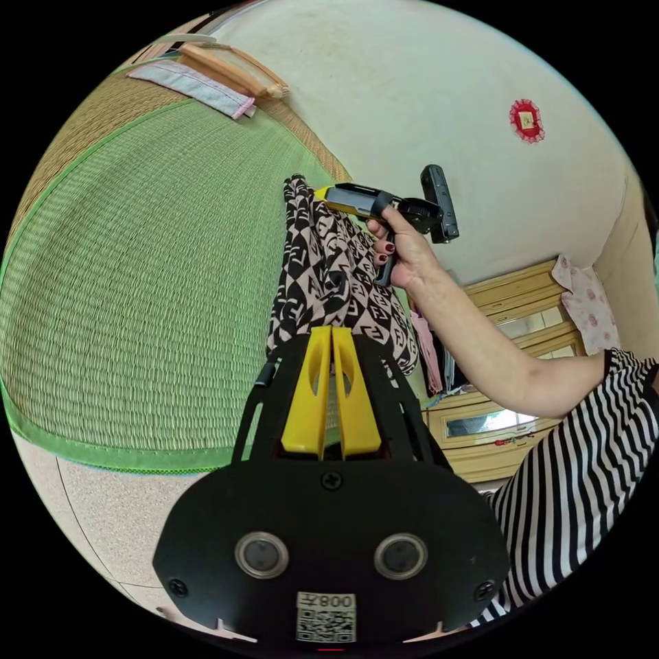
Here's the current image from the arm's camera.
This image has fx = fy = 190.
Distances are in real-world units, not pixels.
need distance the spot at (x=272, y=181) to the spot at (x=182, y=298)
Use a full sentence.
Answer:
The distance of the spot at (x=272, y=181) from the spot at (x=182, y=298) is about 9.9 inches.
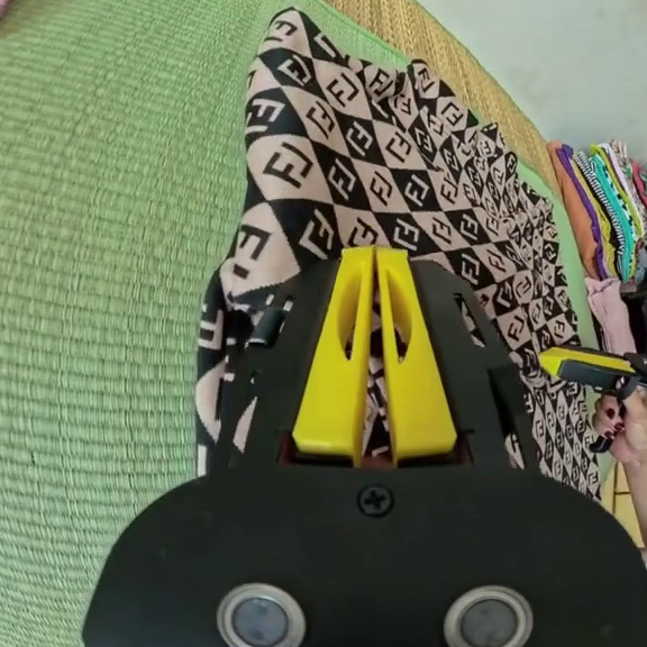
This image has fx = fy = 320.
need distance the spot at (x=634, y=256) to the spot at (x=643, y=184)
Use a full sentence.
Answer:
The distance of the spot at (x=634, y=256) from the spot at (x=643, y=184) is about 13.9 inches.
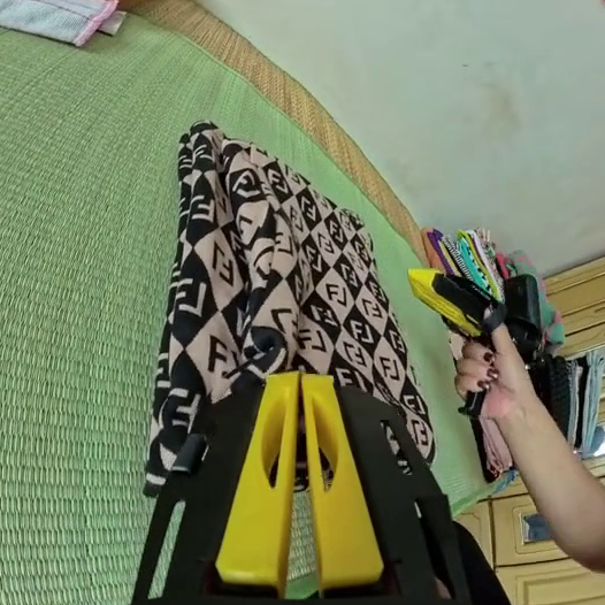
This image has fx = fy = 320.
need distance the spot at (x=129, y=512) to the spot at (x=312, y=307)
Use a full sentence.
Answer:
The distance of the spot at (x=129, y=512) from the spot at (x=312, y=307) is about 7.3 inches.
